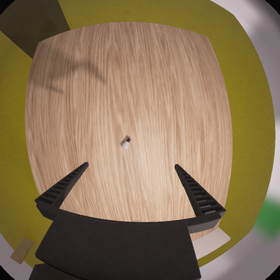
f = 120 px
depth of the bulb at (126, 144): 360 mm
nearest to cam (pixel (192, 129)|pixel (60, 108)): pixel (60, 108)
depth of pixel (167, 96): 391 mm
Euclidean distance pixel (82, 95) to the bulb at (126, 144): 226 mm
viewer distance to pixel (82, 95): 346 mm
